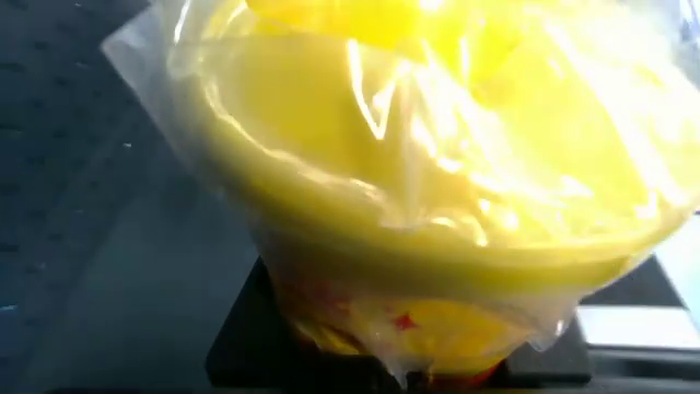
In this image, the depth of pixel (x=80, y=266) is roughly 26.7 cm.
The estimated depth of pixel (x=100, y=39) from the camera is 26.5 cm.
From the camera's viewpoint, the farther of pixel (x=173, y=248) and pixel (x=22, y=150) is pixel (x=173, y=248).
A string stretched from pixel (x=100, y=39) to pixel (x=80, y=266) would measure 16.8 cm.
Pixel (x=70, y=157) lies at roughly 25.2 cm from the camera.
